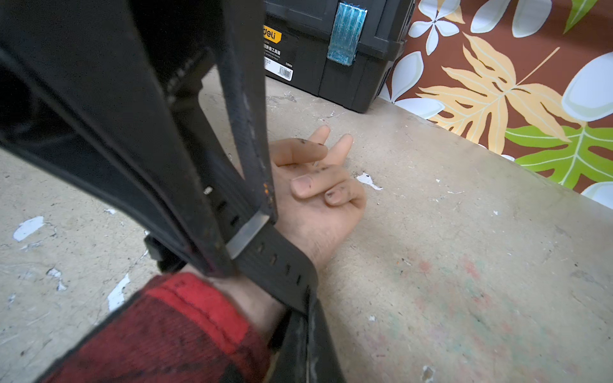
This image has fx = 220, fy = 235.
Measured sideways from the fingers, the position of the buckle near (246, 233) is 2 cm left.
